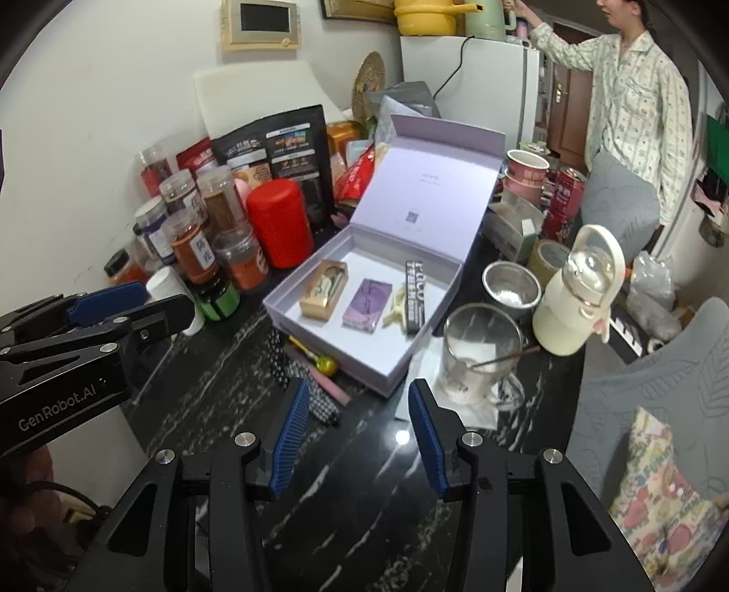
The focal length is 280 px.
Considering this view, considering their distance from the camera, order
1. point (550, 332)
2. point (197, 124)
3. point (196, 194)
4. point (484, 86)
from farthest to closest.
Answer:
1. point (484, 86)
2. point (197, 124)
3. point (196, 194)
4. point (550, 332)

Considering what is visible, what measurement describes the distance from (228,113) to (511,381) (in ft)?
2.378

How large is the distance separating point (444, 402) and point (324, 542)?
0.231m

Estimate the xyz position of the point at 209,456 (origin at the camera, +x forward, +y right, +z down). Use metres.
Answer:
(0.071, -0.047, 0.046)

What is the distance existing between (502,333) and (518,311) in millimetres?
101

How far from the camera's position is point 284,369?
373 mm

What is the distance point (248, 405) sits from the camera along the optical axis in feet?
1.187

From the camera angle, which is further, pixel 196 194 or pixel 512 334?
pixel 196 194

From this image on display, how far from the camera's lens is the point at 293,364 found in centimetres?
36.6

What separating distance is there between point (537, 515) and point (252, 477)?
0.081 m

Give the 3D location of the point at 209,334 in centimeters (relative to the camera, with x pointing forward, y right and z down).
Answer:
(45.4, -26.7, 4.2)

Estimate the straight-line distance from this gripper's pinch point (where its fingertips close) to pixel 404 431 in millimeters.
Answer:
230

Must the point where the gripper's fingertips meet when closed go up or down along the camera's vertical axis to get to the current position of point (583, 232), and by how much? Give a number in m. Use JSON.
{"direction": "up", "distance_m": 0.137}

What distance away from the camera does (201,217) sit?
40.4 cm

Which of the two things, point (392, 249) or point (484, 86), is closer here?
point (392, 249)

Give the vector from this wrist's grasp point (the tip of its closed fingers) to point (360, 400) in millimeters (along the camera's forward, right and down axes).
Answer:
(226, 1, 81)

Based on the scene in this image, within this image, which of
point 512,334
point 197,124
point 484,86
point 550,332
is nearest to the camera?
point 512,334

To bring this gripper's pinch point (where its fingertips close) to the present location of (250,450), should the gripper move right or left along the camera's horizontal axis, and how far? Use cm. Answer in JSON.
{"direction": "left", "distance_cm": 3.3}

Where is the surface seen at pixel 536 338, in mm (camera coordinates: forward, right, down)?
(363, 270, 42)

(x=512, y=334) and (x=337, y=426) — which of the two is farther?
(x=337, y=426)

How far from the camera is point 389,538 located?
0.779 feet

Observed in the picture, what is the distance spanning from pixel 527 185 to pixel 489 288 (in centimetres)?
23.0

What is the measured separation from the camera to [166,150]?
1.273 feet

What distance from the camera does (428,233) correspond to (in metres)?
0.438

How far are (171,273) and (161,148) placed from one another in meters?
0.245

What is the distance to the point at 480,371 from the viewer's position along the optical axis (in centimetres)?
24.9

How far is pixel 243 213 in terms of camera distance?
1.378 ft
